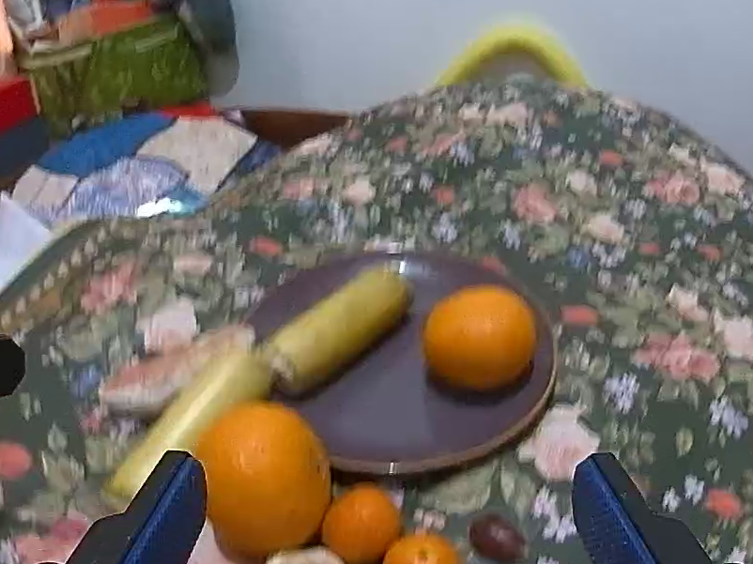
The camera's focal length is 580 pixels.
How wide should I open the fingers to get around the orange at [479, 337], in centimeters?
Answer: About 6.6 centimeters
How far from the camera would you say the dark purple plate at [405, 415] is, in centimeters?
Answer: About 31.9 centimeters
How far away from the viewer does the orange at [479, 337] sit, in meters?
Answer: About 0.308 meters
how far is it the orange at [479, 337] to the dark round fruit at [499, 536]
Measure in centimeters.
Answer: About 10.8 centimeters
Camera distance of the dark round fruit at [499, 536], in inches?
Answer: About 9.6 inches
